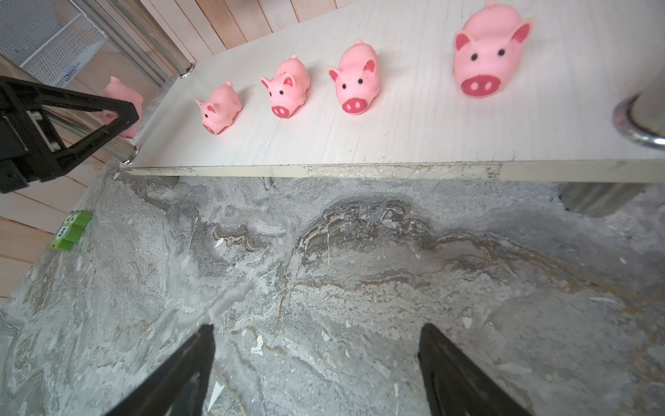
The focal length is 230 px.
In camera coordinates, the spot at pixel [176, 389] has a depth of 6.2 centimetres.
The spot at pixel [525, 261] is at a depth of 14.6 centimetres.
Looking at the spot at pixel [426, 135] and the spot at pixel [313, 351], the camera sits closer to the spot at pixel [426, 135].
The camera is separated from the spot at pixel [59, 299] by 36.6 centimetres.
